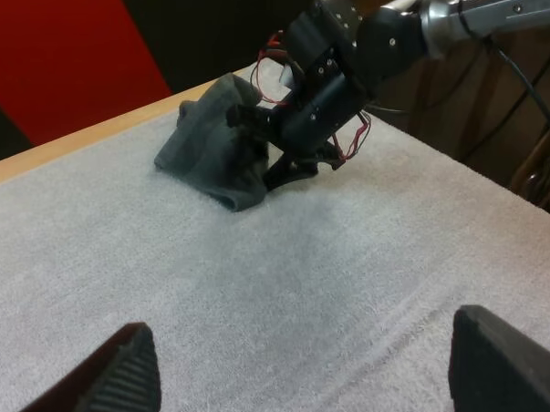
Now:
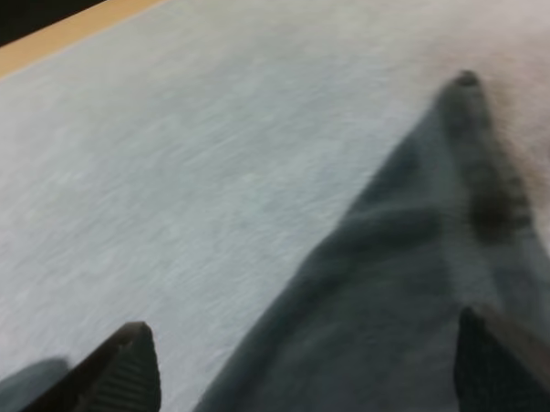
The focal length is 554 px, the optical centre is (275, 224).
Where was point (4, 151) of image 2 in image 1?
out of view
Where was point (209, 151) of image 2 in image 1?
[65, 288]
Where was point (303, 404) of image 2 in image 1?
out of view
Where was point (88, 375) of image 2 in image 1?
on the gripper
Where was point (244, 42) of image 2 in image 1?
[99, 194]
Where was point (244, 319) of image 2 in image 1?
out of view
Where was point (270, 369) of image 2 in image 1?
out of view
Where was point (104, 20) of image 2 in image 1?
out of view
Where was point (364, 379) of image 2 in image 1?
out of view
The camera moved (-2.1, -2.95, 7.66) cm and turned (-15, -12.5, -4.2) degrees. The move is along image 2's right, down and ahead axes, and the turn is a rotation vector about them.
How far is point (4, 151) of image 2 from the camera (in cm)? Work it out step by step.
Match in image 1: out of view, so can't triangulate
Depth: about 47.2 cm
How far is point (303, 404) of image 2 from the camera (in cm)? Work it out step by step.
Match in image 1: out of view, so can't triangulate
Depth: about 35.7 cm
